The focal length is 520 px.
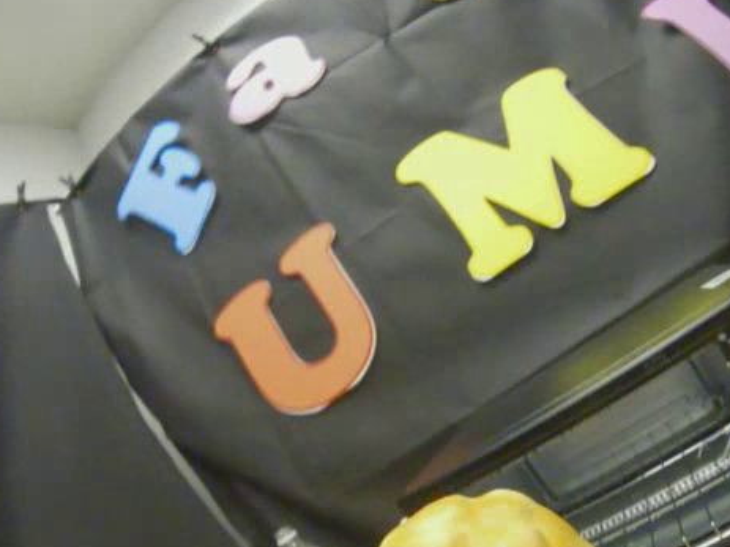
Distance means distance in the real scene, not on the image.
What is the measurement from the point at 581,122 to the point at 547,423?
642mm

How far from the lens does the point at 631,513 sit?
1.163ft

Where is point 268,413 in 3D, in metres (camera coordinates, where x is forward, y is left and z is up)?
(0.903, 0.183, -0.281)

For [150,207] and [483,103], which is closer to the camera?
[483,103]

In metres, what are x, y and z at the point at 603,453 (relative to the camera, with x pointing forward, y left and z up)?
(0.444, -0.235, -0.201)

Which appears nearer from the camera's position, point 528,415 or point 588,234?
point 528,415

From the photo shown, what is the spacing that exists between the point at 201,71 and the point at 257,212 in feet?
1.781

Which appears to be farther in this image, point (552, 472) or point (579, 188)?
point (579, 188)

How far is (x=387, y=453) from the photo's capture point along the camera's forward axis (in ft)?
2.540

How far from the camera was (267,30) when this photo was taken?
1.112 meters

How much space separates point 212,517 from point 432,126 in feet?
3.000

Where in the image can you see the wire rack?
(688,495)

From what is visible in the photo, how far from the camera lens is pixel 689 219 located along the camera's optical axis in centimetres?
62.7

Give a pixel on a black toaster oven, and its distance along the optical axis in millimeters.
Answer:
(688,409), 412 millimeters

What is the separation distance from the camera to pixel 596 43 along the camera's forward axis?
2.513 feet

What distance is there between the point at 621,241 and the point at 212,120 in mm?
925

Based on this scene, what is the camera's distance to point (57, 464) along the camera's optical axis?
2.491 feet

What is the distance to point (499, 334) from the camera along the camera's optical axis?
0.728 meters

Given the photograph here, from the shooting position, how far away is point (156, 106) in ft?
4.061
